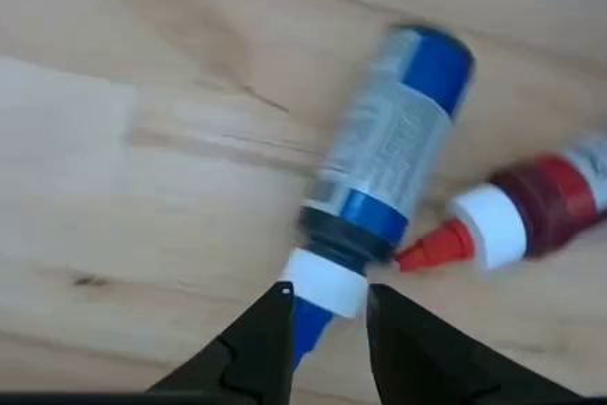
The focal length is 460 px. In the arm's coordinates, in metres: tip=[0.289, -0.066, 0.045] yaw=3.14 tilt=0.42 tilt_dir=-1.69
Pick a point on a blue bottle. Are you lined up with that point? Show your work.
Blue bottle: at (390, 104)
Where the gripper would land: (318, 289)
Error right in the image ≈ 0.023 m
Error up in the image ≈ 0.059 m
Image right, in the arm's axes = (cos(yaw), sin(yaw)) = (cos(3.14), sin(3.14)) = (-1.000, 0.002)
Image up, in the arm's axes = (-sin(yaw), cos(yaw)) = (-0.002, -1.000)
Move = error right * image right + error up * image up = 0.023 * (-1.000, 0.002) + 0.059 * (-0.002, -1.000) = (-0.023, -0.059) m
Target = tip + move = (0.289, -0.066) + (-0.023, -0.059) = (0.266, -0.125) m
Distance to move = sqrt((-0.023)^2 + (-0.059)^2) = 0.063 m
Lined up (within 0.02 m)? 0.063 >= 0.02, so no
